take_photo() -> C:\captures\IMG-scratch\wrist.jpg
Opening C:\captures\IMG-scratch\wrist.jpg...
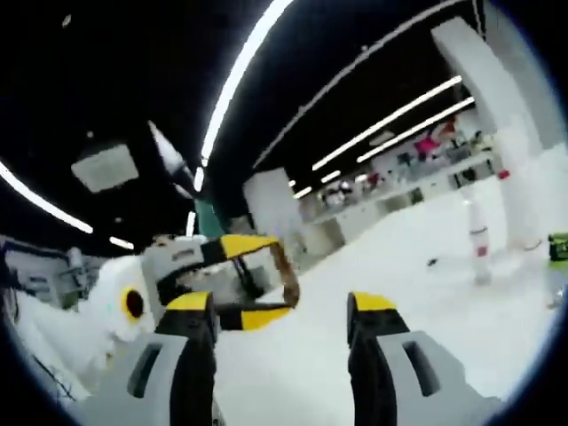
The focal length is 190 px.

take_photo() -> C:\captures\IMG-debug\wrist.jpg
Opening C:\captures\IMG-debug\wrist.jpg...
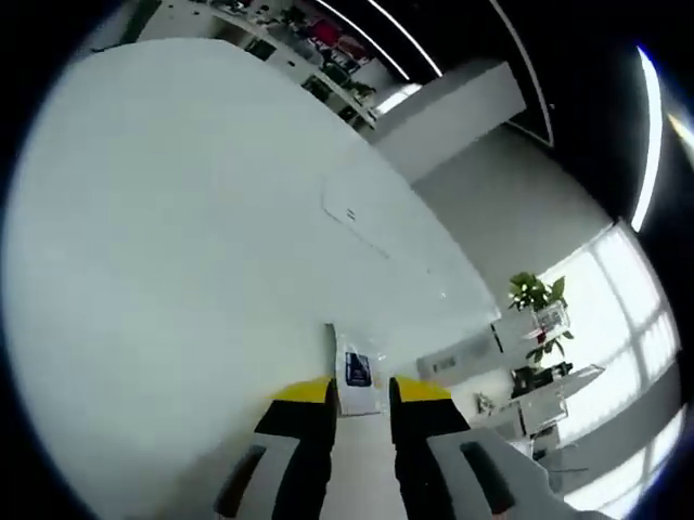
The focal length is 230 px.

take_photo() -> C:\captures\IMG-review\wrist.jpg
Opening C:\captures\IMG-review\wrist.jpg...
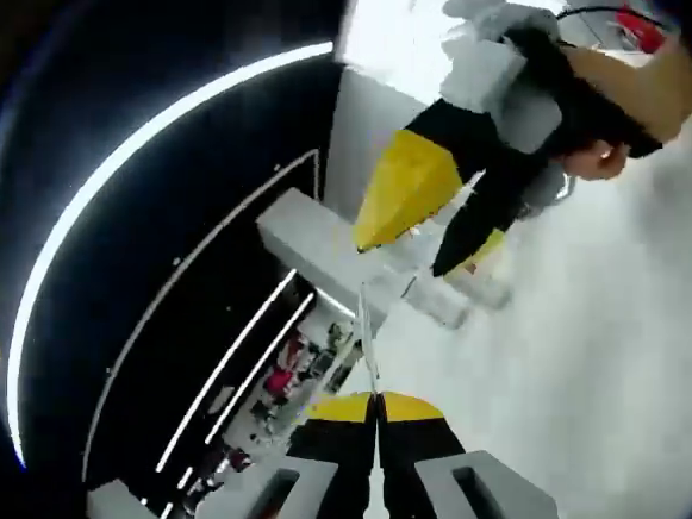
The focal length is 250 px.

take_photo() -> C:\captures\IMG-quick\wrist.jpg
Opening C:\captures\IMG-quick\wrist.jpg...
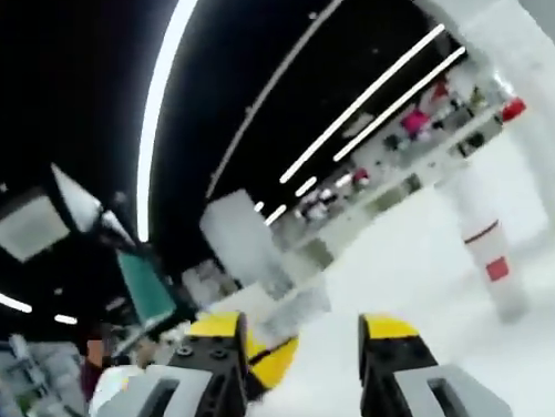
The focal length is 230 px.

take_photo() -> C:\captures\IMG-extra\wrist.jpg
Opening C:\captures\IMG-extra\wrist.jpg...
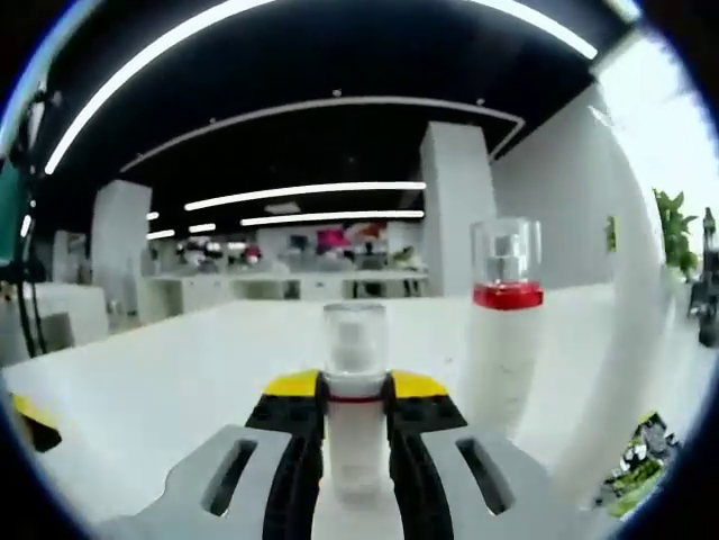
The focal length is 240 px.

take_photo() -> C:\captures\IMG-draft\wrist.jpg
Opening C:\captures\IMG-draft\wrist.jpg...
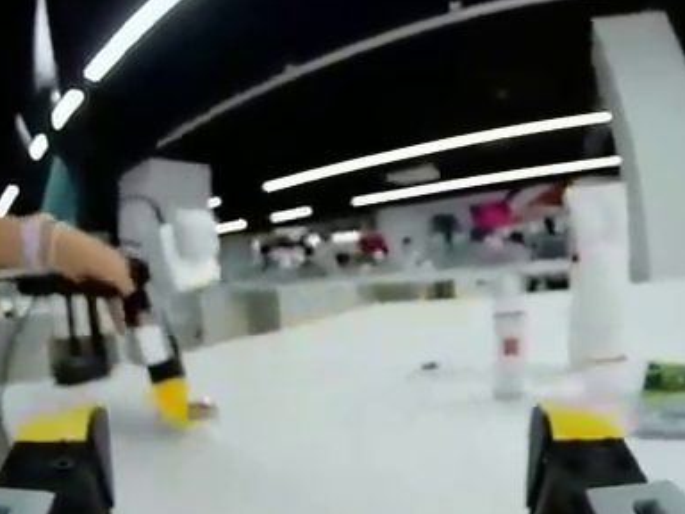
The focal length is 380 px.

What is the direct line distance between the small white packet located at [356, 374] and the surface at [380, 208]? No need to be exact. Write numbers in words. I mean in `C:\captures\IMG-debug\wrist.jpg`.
thirty centimetres

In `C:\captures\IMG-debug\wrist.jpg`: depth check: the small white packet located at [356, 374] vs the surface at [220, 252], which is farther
the small white packet located at [356, 374]

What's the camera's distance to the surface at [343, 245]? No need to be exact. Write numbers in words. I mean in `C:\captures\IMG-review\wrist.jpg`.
three hundred centimetres

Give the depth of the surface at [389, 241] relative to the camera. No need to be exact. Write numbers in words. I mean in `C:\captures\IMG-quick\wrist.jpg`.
fifty-seven centimetres

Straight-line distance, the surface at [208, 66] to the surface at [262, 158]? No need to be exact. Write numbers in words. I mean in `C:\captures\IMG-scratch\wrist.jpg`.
two hundred ninety-seven centimetres

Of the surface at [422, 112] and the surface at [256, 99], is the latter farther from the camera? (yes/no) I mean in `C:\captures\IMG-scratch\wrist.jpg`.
no

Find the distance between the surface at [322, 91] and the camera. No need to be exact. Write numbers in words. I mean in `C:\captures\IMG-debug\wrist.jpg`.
two hundred ninety-five centimetres

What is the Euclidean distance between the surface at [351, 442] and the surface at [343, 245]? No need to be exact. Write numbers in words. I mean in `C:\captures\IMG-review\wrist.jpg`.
two hundred ninety-four centimetres

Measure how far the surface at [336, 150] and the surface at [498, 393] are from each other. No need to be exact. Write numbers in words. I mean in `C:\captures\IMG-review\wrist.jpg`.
three hundred fifty-four centimetres

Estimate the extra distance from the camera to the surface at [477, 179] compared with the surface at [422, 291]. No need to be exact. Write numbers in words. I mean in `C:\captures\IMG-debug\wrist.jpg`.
two hundred thirty-four centimetres

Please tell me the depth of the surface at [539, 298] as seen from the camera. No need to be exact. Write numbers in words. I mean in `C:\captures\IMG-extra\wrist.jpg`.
ten centimetres

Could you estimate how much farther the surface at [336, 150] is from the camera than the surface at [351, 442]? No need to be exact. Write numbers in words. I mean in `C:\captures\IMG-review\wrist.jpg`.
three hundred twenty-one centimetres

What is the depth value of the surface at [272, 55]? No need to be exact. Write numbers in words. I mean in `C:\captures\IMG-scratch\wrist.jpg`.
one hundred eighty-two centimetres

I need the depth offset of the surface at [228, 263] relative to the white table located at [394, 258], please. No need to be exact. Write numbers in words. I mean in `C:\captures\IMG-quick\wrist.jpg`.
four hundred forty-seven centimetres

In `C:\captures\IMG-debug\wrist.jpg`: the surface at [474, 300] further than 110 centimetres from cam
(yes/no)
no

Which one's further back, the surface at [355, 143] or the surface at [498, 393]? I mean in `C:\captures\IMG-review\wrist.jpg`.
the surface at [355, 143]

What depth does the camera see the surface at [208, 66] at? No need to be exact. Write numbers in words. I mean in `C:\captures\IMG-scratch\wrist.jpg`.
one hundred sixty-three centimetres

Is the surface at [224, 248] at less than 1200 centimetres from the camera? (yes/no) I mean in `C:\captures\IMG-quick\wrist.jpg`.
yes

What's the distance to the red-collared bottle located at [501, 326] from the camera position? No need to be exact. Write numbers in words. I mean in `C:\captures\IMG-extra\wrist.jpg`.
eleven centimetres

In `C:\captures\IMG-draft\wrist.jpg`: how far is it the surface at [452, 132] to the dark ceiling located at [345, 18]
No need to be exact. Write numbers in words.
two hundred thirty-one centimetres

